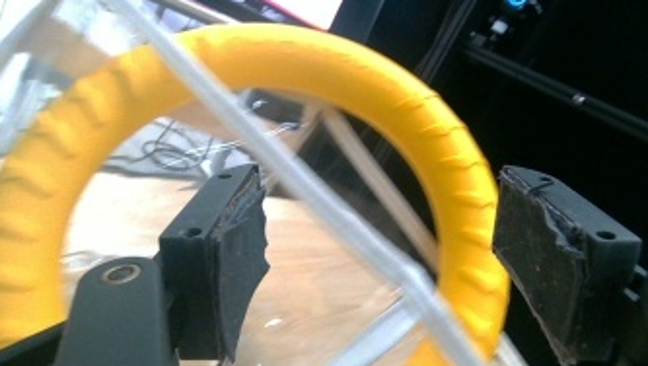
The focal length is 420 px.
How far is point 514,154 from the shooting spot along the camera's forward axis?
4.277 ft

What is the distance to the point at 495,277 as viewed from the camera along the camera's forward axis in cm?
23.2

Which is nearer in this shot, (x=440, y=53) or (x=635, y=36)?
(x=635, y=36)

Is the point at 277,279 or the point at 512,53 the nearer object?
the point at 277,279

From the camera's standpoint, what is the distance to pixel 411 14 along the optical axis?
1.470 metres

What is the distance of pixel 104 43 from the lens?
22.5cm

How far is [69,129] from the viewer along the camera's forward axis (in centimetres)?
21.9

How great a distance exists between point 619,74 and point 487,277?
116.0 cm

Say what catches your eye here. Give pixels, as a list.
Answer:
- yellow ring [409,106]

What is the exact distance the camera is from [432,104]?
269 millimetres

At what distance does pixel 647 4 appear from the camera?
41.82 inches

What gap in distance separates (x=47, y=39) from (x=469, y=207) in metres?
0.240

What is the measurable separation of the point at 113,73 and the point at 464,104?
139.7cm

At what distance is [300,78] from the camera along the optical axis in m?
0.267

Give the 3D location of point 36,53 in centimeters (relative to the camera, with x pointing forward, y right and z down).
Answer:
(22.1, -14.1, -6.4)

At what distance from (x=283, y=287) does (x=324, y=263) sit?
0.278ft

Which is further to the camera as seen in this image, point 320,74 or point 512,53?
point 512,53

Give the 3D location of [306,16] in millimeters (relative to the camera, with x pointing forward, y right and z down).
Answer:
(1726, -66, -663)
